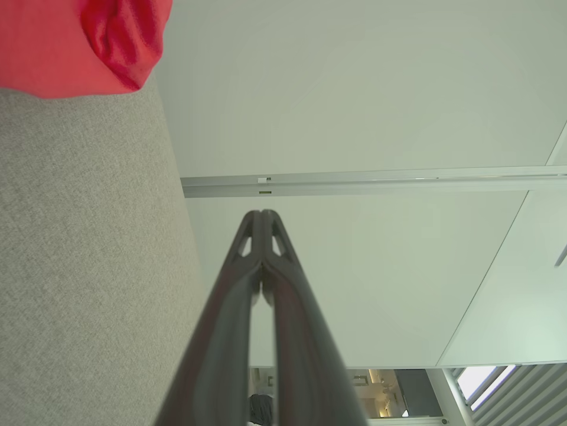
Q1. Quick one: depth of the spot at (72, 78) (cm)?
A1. 10.7 cm

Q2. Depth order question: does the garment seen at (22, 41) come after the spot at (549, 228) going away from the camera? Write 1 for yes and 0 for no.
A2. 0

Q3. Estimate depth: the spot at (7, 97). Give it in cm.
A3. 13.4 cm

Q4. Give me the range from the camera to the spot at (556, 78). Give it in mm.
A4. 639 mm

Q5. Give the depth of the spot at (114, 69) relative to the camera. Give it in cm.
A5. 15.3 cm

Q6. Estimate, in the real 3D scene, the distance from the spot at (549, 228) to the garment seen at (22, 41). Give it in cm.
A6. 115.8 cm

